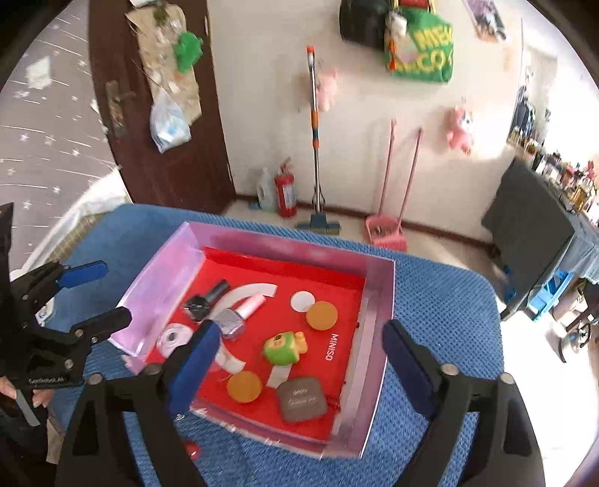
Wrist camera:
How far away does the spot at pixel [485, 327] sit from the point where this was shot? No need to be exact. About 26cm.
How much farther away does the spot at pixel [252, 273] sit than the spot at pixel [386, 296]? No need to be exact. About 9cm.
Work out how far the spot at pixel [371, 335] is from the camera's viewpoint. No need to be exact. About 27cm.
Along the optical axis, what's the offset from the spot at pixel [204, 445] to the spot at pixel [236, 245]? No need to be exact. About 15cm.
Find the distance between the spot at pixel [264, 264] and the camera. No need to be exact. About 33cm.
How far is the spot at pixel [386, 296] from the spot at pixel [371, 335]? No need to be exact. About 5cm.
